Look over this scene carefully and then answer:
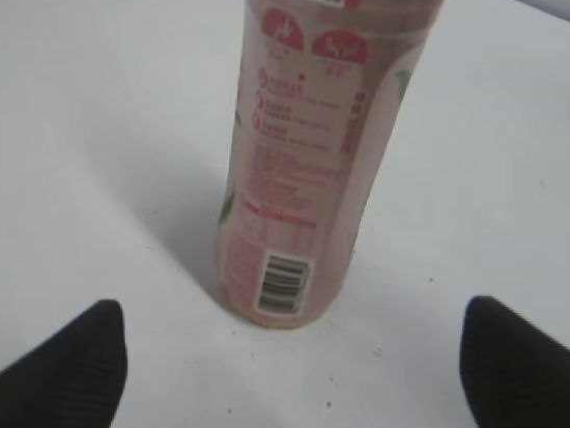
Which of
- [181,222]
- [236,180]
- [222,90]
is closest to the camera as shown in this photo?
[236,180]

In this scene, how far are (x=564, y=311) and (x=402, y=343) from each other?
0.095 meters

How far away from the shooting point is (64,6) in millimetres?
414

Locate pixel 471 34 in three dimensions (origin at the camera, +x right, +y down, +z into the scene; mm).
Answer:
(194, -187, 526)

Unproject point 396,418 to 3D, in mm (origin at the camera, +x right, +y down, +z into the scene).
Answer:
(44, 81, 209)

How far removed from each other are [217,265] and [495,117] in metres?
0.285

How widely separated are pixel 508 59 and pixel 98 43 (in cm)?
37.7

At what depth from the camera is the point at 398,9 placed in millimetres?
136

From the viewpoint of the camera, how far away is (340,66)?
0.145 meters

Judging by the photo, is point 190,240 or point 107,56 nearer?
point 190,240

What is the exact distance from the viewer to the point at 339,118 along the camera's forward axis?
6.21 inches

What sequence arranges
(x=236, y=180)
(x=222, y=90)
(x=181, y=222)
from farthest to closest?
(x=222, y=90) → (x=181, y=222) → (x=236, y=180)

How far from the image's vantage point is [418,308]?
0.823 ft

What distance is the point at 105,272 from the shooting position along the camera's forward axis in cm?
23.4

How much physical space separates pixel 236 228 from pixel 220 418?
0.071m

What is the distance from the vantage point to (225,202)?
0.207 meters

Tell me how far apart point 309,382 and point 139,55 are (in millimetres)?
278

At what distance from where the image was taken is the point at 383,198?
30.7 cm

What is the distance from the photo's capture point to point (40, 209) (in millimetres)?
254

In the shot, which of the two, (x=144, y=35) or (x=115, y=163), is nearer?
(x=115, y=163)

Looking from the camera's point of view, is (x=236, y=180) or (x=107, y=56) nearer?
(x=236, y=180)

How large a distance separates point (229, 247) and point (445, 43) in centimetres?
38.7

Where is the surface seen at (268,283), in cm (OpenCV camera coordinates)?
(-0.7, 2.8, 20.8)
